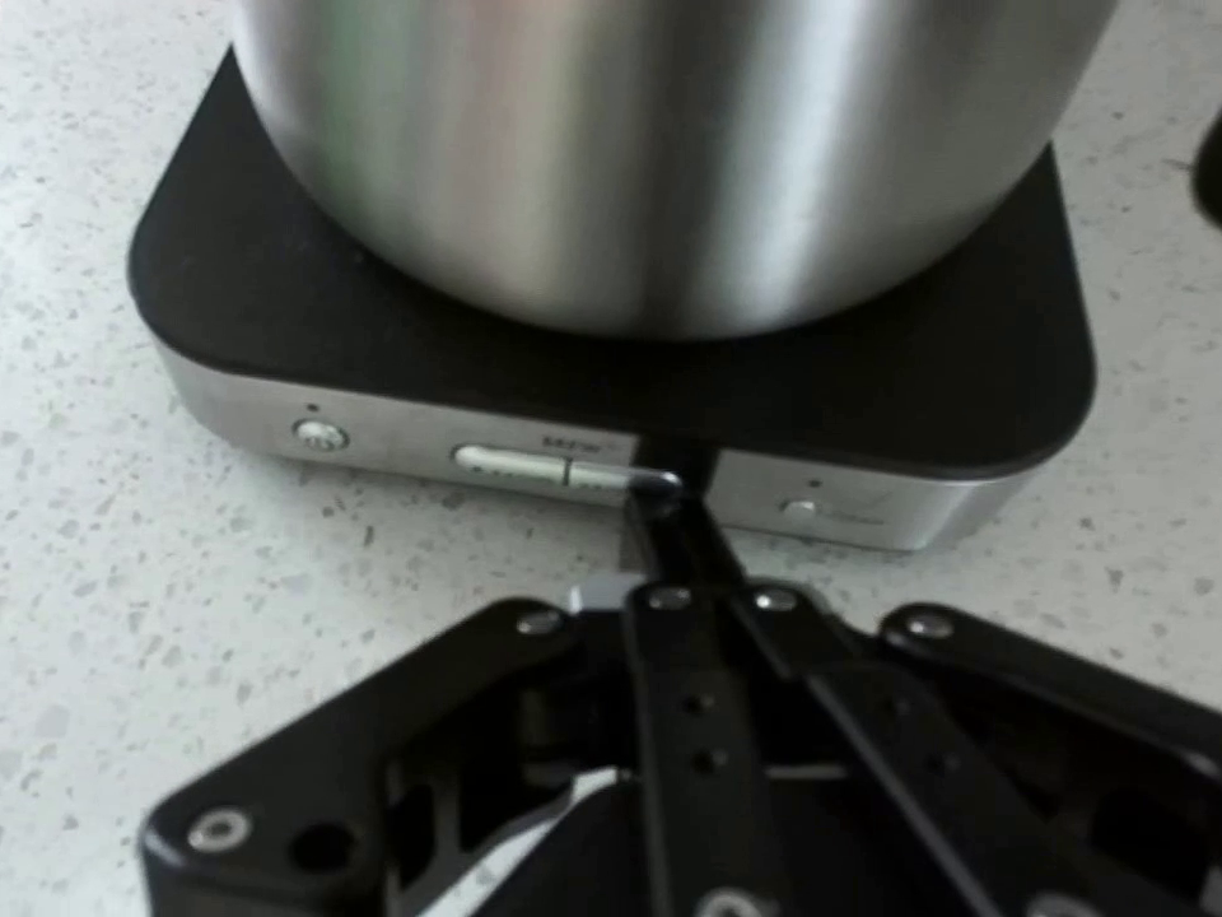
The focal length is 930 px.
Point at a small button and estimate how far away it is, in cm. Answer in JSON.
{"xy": [483, 460], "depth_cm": 16.7}
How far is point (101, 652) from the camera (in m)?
0.17
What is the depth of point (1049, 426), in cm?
15.3
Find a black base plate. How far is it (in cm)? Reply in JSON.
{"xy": [929, 386], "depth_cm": 15.7}
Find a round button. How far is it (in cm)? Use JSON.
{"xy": [318, 434], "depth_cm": 16.9}
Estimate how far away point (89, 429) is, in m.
0.20
